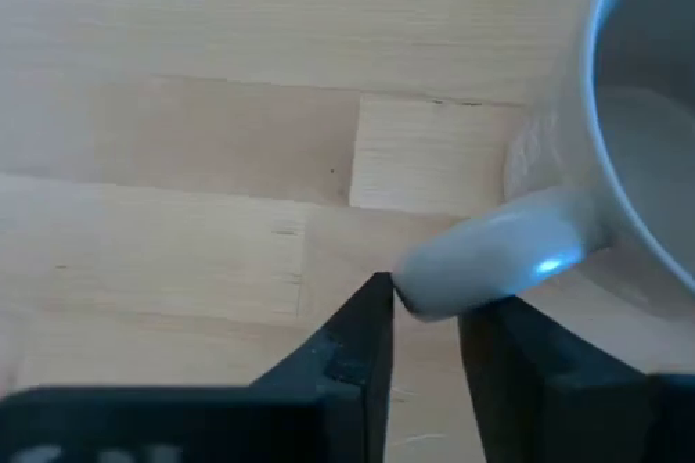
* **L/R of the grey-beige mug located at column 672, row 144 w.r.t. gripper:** right
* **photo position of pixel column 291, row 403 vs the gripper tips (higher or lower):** lower
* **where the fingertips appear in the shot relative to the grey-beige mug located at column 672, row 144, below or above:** below
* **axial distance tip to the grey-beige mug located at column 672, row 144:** 0.075 m
